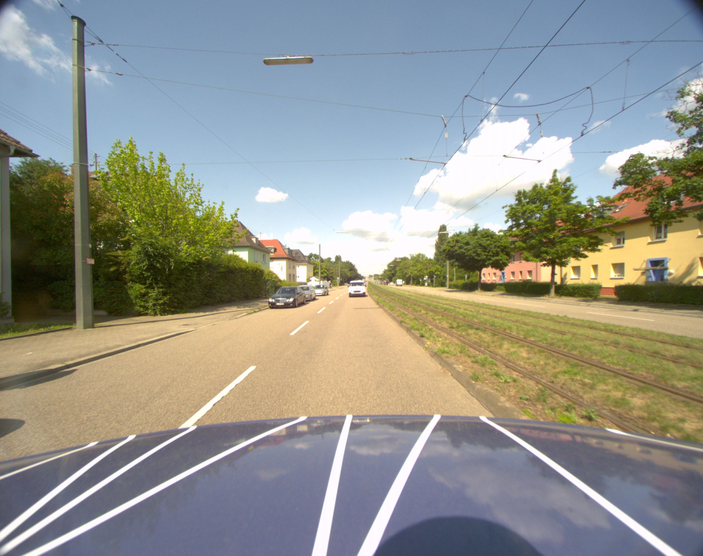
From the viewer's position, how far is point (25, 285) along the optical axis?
12.7 m

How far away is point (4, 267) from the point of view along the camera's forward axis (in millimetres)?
9852

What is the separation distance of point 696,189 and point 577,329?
11158 mm

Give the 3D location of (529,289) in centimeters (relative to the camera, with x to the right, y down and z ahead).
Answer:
(2074, 137, 3046)

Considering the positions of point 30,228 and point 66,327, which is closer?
point 66,327

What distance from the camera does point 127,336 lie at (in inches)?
334

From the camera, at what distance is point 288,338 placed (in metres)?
8.07

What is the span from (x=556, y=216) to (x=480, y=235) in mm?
16163

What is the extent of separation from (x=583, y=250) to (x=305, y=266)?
6098 centimetres

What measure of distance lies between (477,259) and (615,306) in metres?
19.4

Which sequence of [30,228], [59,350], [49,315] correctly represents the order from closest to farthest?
1. [59,350]
2. [30,228]
3. [49,315]

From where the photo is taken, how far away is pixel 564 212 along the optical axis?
22.7 meters

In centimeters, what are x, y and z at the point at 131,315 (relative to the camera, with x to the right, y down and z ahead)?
(-1077, 184, 1259)

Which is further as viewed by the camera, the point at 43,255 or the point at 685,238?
the point at 685,238

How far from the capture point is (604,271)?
83.3ft

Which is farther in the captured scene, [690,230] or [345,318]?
[690,230]

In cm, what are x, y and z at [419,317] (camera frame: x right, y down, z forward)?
(302, 179, 1164)

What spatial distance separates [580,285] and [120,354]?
1466 inches

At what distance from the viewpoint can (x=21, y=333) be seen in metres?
8.33

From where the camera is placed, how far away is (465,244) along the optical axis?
125 feet

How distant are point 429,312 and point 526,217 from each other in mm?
19339

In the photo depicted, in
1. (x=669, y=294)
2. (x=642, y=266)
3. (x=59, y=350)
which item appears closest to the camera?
(x=59, y=350)

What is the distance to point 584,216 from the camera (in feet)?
74.9
